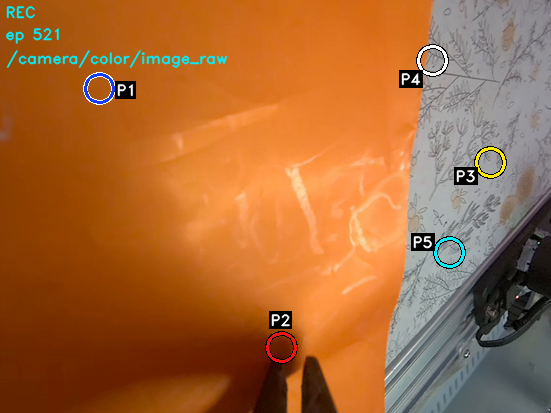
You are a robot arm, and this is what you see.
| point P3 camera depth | 277 mm |
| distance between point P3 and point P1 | 318 mm |
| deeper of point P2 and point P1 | Point P2 |
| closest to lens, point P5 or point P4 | Point P4 |
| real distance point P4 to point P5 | 157 mm |
